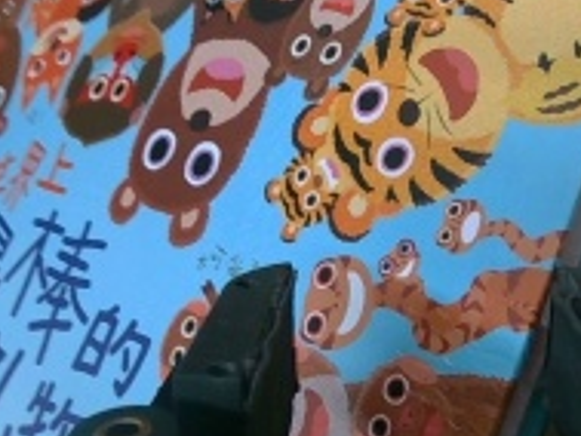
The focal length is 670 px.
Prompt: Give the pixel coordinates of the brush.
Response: This photo doesn't show any brush.

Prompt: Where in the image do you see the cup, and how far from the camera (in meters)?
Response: The camera can't see the cup from here.

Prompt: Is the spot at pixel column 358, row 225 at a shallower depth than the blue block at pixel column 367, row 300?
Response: I can't see the blue block here.

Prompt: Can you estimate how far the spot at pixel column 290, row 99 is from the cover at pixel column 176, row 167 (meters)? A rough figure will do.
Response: 0.04 m

